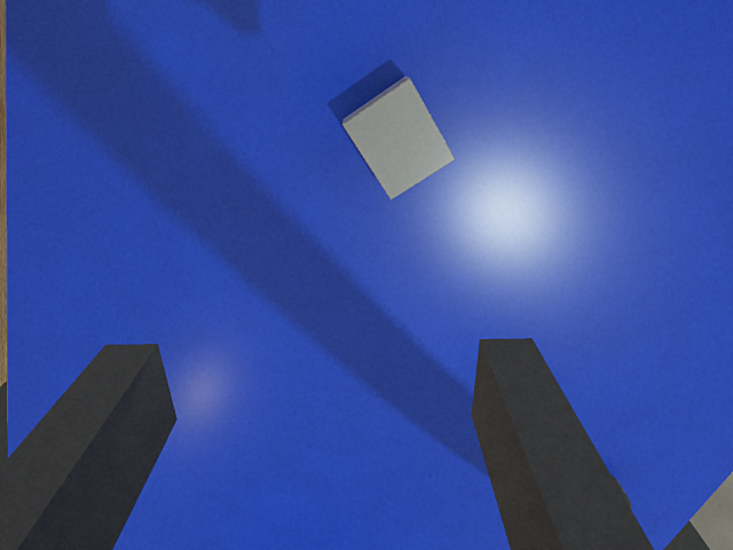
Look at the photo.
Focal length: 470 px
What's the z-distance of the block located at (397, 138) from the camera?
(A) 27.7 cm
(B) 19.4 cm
A
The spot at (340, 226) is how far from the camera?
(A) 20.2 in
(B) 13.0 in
B
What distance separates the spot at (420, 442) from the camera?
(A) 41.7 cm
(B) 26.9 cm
A
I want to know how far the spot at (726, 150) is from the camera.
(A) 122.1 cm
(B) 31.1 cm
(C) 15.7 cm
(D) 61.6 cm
B
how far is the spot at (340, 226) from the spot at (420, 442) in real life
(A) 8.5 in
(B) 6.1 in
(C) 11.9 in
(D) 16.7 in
A
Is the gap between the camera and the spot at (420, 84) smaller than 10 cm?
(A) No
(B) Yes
A
